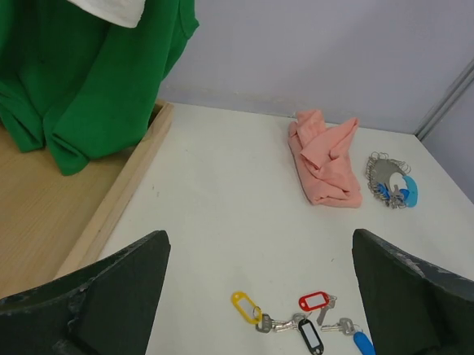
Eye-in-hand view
Q1. To tow the yellow tag located at column 252, row 313 farther from the blue tag located at column 362, row 342, which way should the robot drag it, right or left?
A1. left

Q2. Suppose the gripper grabbed at its current spot and missed the red tag located at column 312, row 301; from the camera's view, was the miss to the left or right of the red tag located at column 312, row 301?
A2. left

Q3. If x were measured leftward from the right edge, which of the red tag located at column 312, row 301 and the image centre would have the higher x, the object or the centre?
A3. the centre

Q4. With pixel x growing to the right, is the x of the blue tag located at column 362, row 342 minus the x of the yellow tag located at column 252, row 313 positive or negative?
A4. positive

